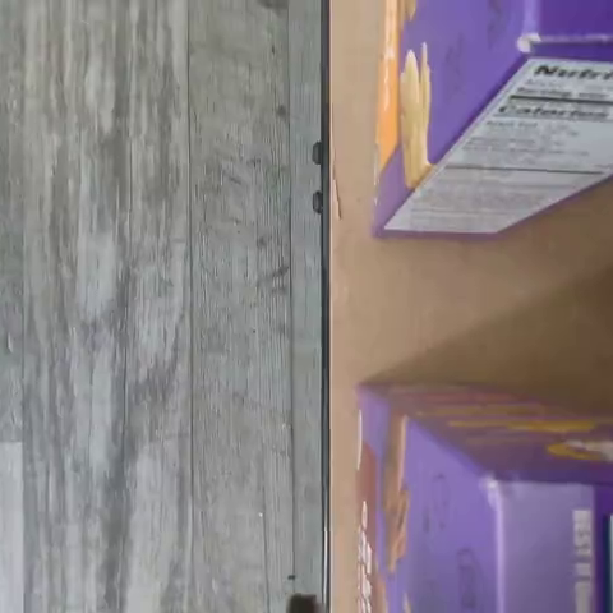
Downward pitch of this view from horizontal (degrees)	87°
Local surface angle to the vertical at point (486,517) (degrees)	9°
